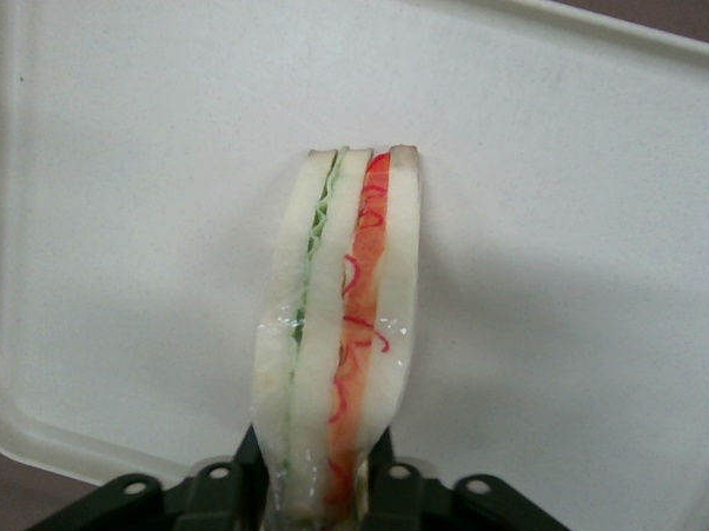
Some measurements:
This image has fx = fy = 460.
(1) what's the forward distance to the flat cream-beige rectangular tray at (x=590, y=234) from the fingertips along the approach axis
In centimetres, please. Use a full sentence.
Solution: Ignoring sideways offset, the flat cream-beige rectangular tray at (x=590, y=234) is ahead of the fingertips along the gripper's axis by 3.9 cm.
(2) Tell me the horizontal and vertical moves to align the end effector with the flat cream-beige rectangular tray at (x=590, y=234). In centimetres, please. Use a full sentence.
Solution: To line the gripper up with the flat cream-beige rectangular tray at (x=590, y=234), it should move 11.0 cm to the right and 6.9 cm up.
